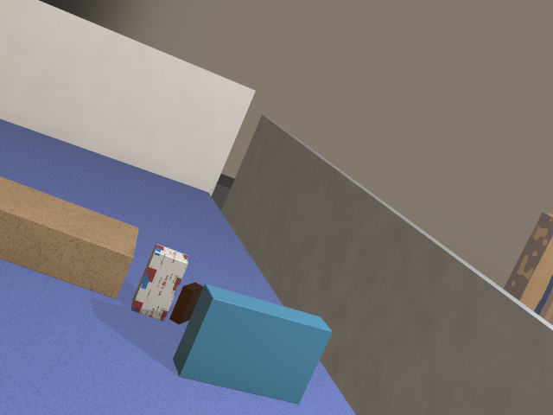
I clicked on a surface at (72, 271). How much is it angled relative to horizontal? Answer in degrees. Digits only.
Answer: 90
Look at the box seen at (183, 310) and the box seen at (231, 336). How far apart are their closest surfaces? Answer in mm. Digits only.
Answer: 118
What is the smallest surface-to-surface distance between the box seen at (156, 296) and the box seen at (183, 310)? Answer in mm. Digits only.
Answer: 8
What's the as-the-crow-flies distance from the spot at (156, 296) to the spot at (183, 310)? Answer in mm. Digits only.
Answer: 47
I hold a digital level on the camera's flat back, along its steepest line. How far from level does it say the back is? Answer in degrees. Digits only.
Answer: 80
